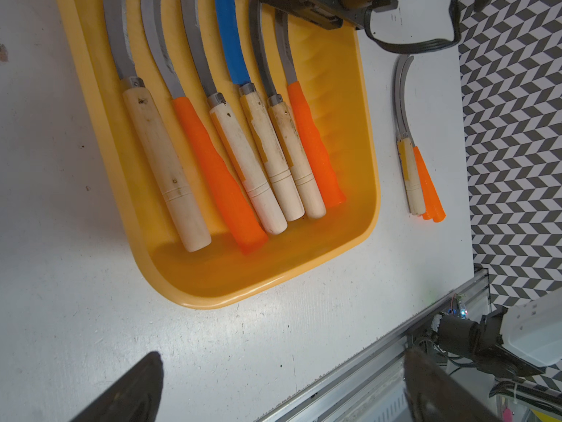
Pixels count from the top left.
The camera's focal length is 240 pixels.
To line up with the orange handle at x=249, y=235, the gripper must shift left.
The blue blade lies to the gripper's left.
In camera coordinates, the blue blade has a depth of nine inches.
To be level with the orange handle at x=249, y=235, the gripper must still advance five inches.
